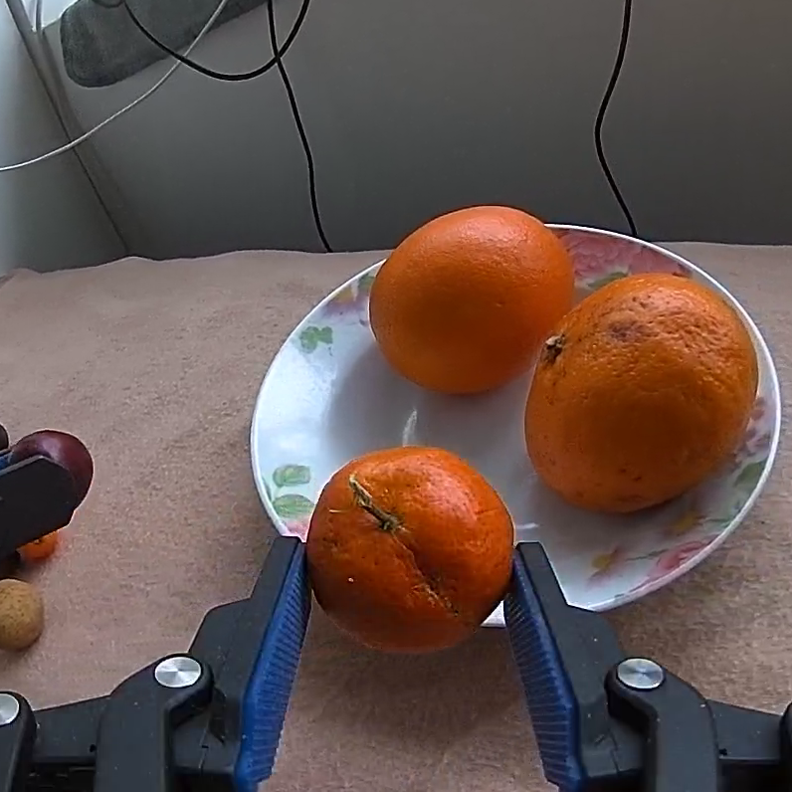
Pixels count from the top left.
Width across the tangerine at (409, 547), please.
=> 1.5 inches
